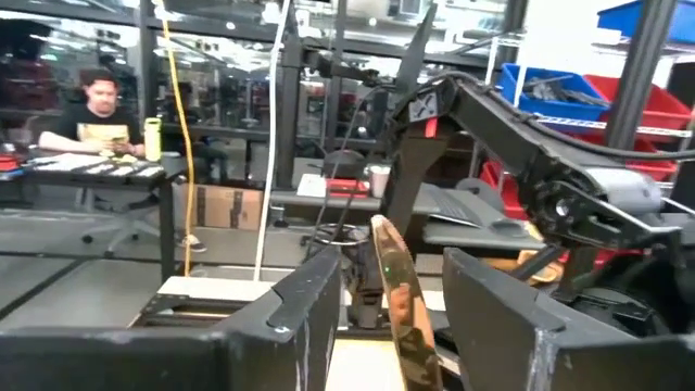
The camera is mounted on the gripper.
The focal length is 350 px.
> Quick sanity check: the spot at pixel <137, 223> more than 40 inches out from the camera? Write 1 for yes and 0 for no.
1
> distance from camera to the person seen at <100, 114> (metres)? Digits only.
2.241
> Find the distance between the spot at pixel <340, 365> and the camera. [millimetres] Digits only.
540
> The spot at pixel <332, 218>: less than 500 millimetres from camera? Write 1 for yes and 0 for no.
0
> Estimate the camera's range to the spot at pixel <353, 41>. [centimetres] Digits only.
318.4
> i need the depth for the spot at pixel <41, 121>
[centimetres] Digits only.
206.9
